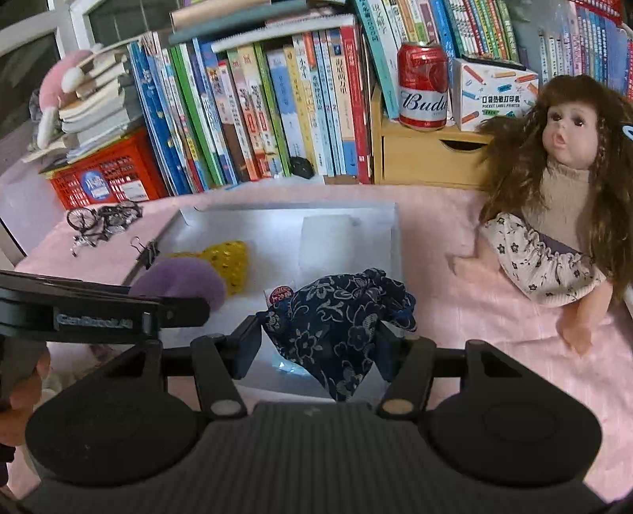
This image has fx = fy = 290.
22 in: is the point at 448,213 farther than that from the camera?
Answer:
no
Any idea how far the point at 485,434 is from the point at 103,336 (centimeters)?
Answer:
Around 12.6 cm.
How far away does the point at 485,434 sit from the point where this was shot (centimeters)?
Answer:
Approximately 4.2 cm.
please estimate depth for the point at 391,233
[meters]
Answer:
About 0.325 m from the camera.
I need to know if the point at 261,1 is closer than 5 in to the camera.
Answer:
no
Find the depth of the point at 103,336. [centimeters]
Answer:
9.0 cm from the camera.
